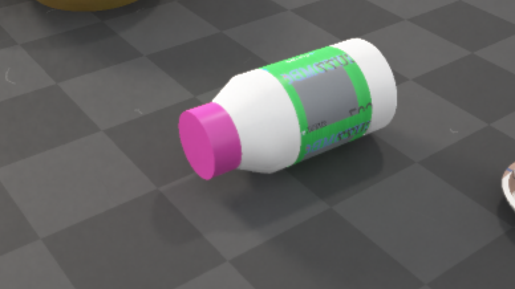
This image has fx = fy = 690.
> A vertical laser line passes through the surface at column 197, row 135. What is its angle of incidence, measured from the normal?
90 deg
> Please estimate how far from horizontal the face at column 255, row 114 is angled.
46 deg
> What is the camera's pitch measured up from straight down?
54 deg
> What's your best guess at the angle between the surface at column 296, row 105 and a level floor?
46 deg
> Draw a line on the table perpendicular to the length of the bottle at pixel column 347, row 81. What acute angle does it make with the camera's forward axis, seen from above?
34 deg
